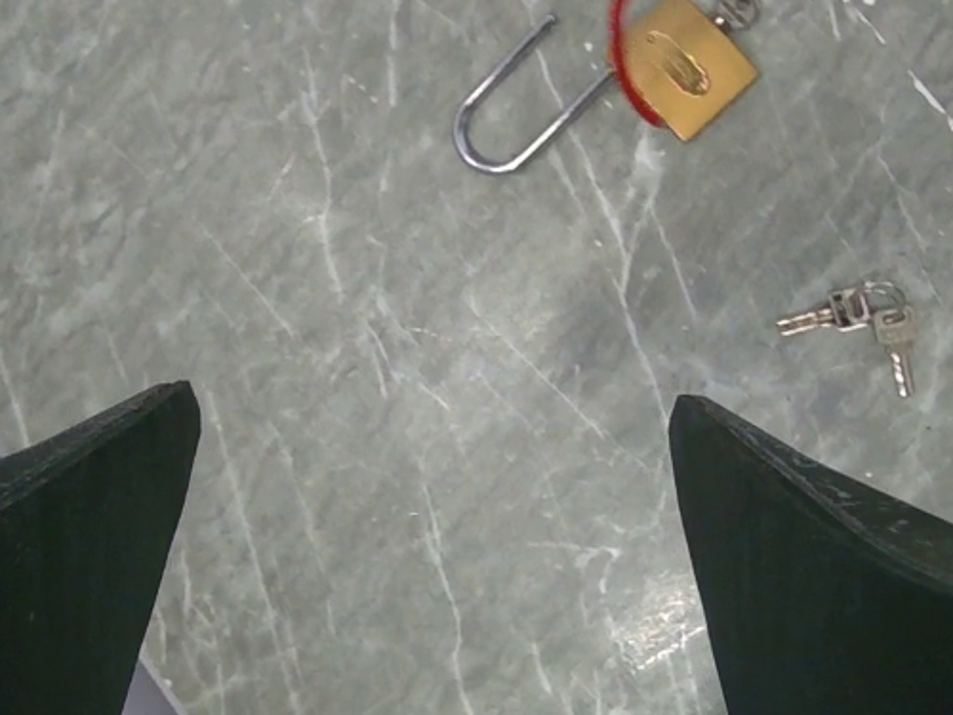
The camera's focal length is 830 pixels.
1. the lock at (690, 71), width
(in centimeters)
Around 5.6 cm, I'd say.
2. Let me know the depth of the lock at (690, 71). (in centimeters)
37.5 cm or so.
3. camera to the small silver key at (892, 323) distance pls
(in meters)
The depth is 0.372 m.
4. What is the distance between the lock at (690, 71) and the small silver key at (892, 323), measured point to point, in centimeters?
roughly 14.7 cm
